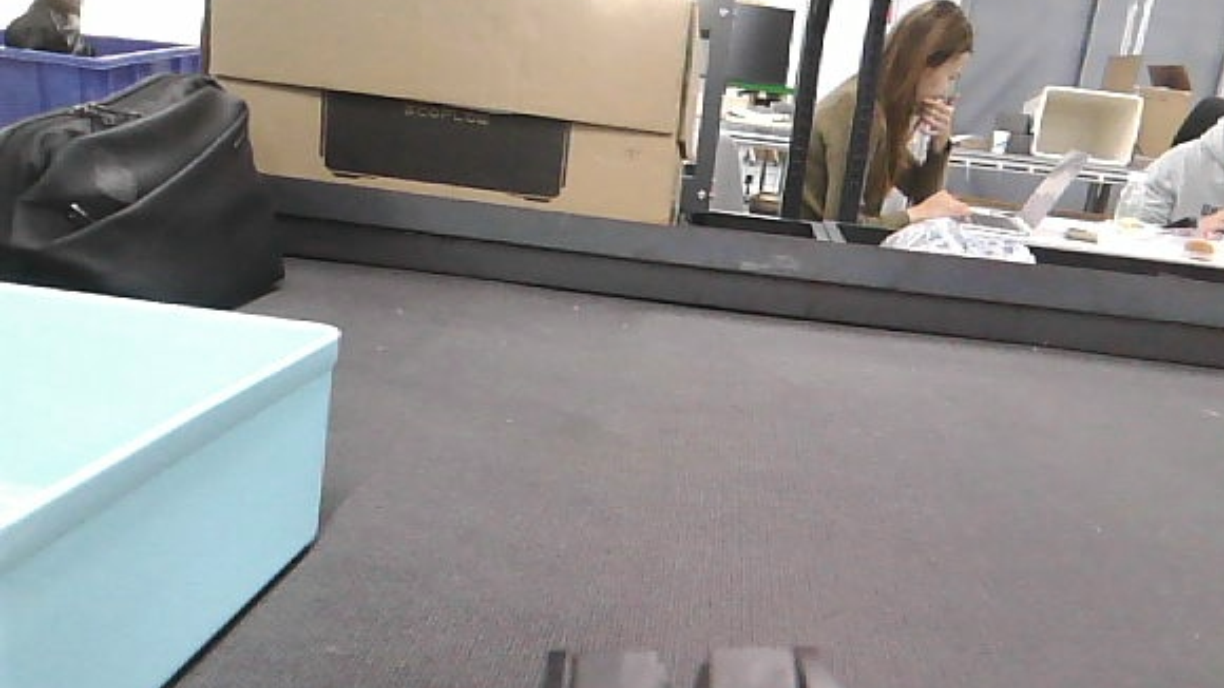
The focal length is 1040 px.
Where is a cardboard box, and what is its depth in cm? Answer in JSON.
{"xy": [509, 87], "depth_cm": 103.6}
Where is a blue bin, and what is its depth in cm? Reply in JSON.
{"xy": [39, 81], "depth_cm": 163.3}
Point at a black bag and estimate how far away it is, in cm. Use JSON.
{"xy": [134, 197], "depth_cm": 76.9}
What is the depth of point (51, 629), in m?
0.306
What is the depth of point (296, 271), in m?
1.026
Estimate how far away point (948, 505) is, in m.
0.637
